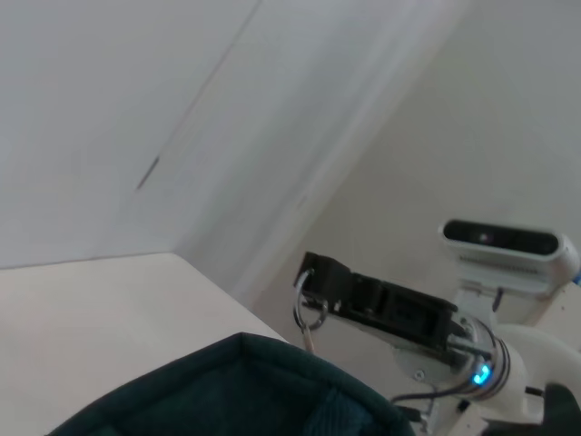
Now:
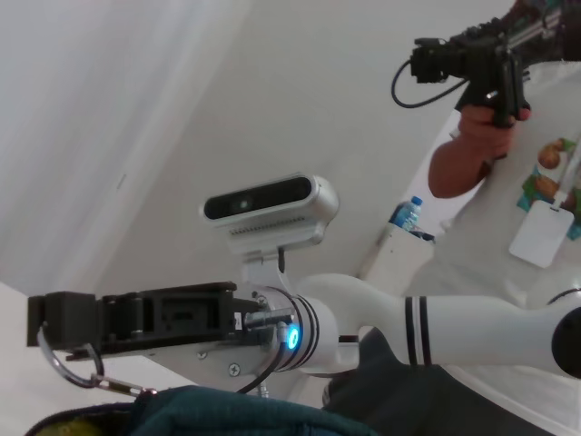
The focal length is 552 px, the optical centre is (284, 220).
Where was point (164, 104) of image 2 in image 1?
[349, 136]
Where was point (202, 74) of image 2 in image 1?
[386, 109]
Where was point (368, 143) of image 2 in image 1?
[549, 191]
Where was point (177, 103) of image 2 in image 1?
[359, 135]
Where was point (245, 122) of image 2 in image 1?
[420, 158]
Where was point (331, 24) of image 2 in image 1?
[523, 67]
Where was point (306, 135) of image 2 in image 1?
[481, 176]
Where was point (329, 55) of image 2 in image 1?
[516, 98]
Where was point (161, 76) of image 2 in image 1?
[351, 110]
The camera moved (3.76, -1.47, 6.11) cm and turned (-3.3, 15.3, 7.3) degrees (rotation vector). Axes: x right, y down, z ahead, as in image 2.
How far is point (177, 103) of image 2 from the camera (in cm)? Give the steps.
Same point in image 1: (359, 135)
Lens distortion: small
With the camera's turn undone = (359, 135) rotated by (3.3, -15.3, -7.3) degrees = (197, 102)
Shift in x = 197 - 177 = 20 px
Pixels from centre = 197 - 284 = -87 px
Depth = (focal length * move right - pixels from centre * move ahead) / shift = (552 * 3.76 - (-87) * 6.11) / 20 = (2075.52 - (-531.57)) / 20 = 2607.09 / 20 = 130.4 cm
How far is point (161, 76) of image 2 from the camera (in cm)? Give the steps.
Same point in image 1: (351, 110)
Lens distortion: small
With the camera's turn undone = (351, 110) rotated by (3.3, -15.3, -7.3) degrees = (186, 77)
Shift in x = 186 - 161 = 25 px
Pixels from centre = 186 - 284 = -98 px
Depth = (focal length * move right - pixels from centre * move ahead) / shift = (552 * 3.76 - (-98) * 6.11) / 25 = (2075.52 - (-598.78)) / 25 = 2674.3 / 25 = 107.0 cm
